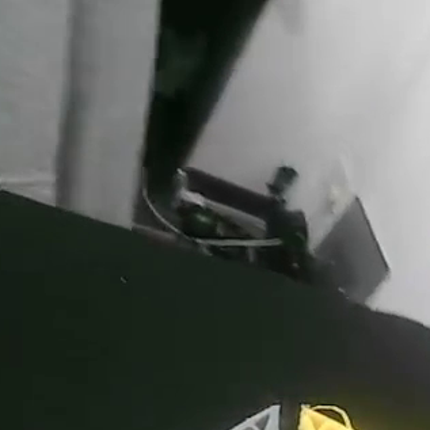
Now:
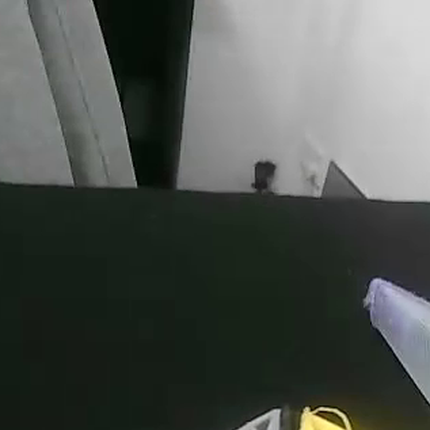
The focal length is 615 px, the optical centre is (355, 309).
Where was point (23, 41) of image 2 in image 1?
out of view
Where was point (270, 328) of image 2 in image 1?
out of view
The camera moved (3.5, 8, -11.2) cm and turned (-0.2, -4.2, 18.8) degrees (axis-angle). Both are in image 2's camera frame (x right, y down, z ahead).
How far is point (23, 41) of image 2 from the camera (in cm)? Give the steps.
Match in image 1: out of view, so can't triangulate
Estimated depth ≈ 43.9 cm
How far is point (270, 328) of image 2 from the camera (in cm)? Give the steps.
Match in image 1: out of view, so can't triangulate
Estimated depth ≈ 33.7 cm
